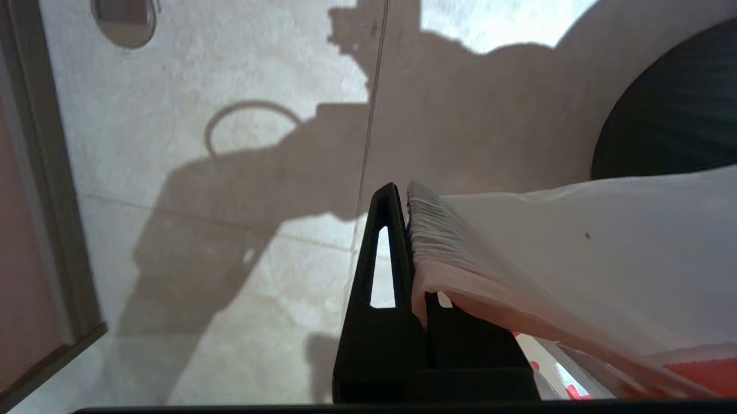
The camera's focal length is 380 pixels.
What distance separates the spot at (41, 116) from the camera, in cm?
34.3 cm.

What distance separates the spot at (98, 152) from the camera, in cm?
37.0 cm.

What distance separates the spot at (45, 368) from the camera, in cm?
39.2 cm.

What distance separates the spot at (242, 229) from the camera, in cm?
37.5 cm.

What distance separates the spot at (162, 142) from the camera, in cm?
35.4 cm.

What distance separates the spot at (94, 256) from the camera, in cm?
42.2 cm.

